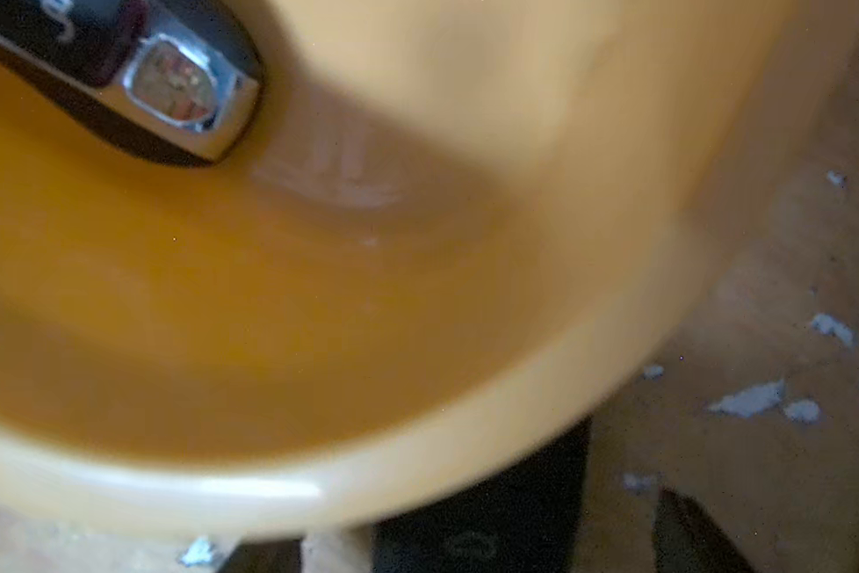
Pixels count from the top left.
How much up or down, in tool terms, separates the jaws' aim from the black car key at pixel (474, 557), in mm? Down: 3 mm.
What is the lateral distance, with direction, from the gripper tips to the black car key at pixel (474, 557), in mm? Right: 1 mm.
